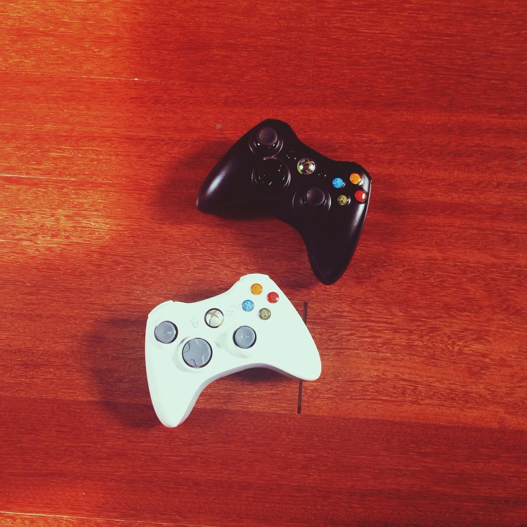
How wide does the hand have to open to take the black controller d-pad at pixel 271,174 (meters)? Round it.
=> 0.03
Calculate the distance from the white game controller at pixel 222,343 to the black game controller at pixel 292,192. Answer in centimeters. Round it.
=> 15
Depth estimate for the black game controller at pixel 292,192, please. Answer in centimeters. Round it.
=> 68
